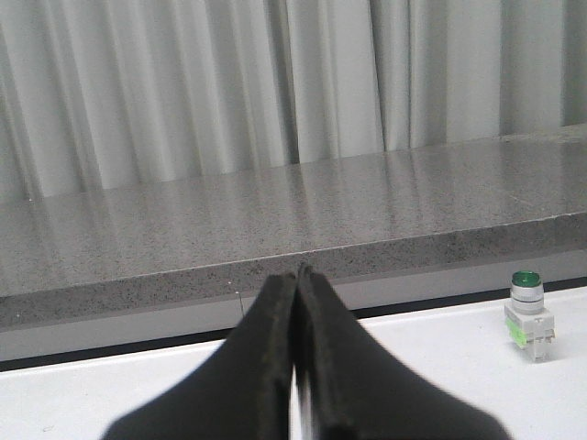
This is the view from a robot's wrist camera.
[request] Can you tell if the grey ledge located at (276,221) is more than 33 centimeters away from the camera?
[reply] Yes.
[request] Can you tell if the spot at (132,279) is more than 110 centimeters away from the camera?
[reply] No.
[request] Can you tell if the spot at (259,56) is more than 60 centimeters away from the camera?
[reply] Yes.
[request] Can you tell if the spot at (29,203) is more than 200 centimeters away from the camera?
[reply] No.
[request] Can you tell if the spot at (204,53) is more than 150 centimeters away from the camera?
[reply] No.
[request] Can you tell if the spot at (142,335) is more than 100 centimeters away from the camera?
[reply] No.
